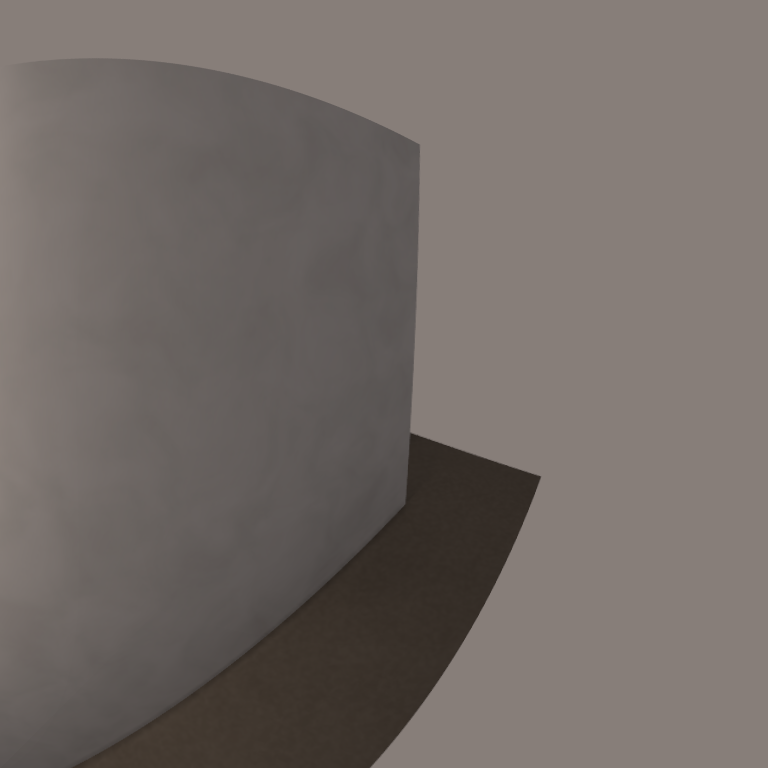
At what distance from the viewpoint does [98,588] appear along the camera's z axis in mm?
682

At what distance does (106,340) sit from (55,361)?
16.1 centimetres

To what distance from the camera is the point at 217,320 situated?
96.4 cm

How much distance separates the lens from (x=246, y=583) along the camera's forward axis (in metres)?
1.298

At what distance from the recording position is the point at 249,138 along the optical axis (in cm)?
82.9

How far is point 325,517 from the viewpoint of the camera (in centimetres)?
172.4

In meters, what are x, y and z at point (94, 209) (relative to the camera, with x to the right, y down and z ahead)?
(-0.734, -0.442, 0.536)

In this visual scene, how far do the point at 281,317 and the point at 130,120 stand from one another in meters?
0.872

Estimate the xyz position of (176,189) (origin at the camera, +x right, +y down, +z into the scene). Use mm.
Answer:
(-591, -554, 710)

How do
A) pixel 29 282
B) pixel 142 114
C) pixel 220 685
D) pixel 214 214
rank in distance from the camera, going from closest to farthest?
pixel 29 282
pixel 142 114
pixel 214 214
pixel 220 685

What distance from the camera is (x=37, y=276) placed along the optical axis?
46.0 centimetres

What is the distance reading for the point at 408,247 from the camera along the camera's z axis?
5.795 ft

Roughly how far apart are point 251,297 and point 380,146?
1009mm

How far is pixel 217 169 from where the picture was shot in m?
0.789

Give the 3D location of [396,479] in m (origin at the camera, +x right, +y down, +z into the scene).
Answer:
(0.091, 0.694, 2.359)

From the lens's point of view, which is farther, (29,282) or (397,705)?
(397,705)

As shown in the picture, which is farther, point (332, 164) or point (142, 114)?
point (332, 164)

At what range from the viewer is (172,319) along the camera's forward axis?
83.2cm

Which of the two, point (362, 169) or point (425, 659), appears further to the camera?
point (425, 659)

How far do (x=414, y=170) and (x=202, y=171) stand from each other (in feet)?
4.141

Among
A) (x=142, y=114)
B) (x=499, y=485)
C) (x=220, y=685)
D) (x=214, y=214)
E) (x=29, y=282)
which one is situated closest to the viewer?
(x=29, y=282)

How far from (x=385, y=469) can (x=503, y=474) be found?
4.602ft

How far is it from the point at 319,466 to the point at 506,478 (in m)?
2.028
